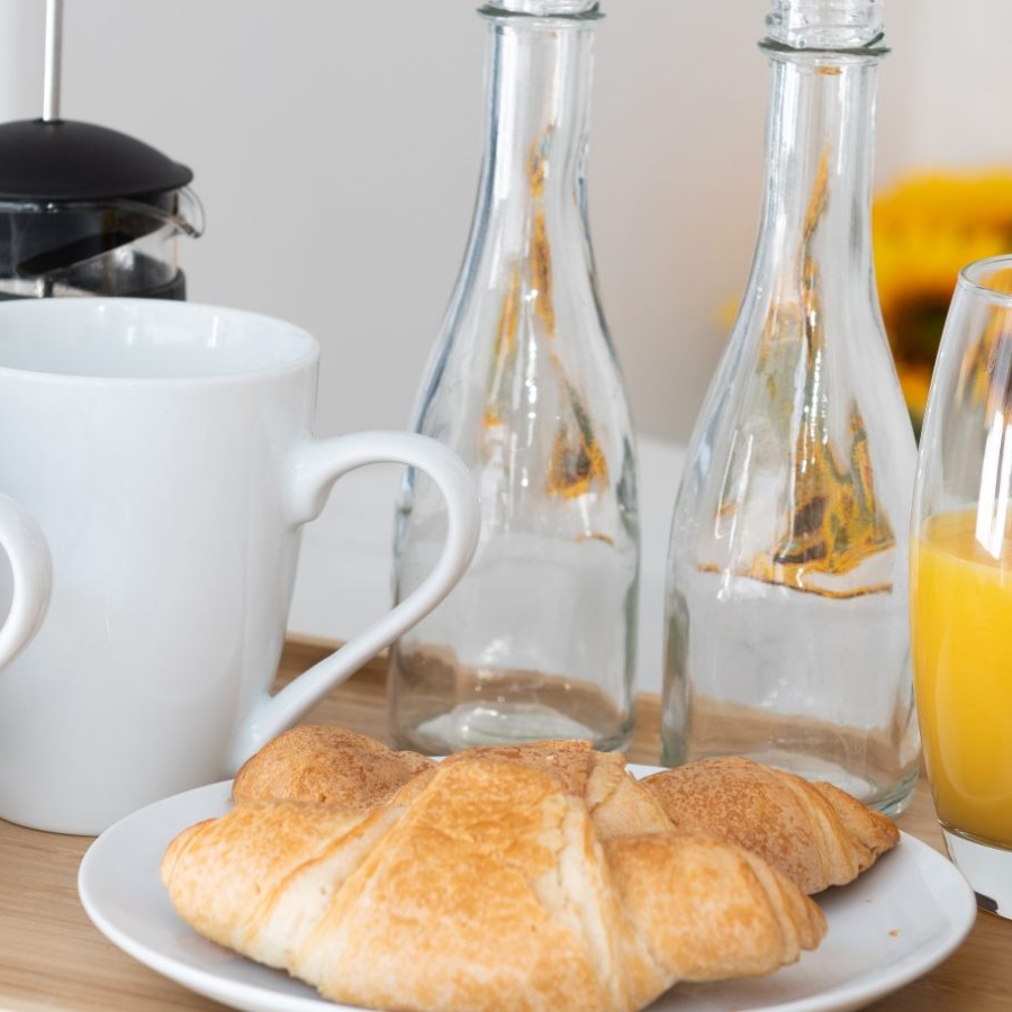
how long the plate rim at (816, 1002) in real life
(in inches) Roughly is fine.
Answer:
6
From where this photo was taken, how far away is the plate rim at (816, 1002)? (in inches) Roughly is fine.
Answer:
22
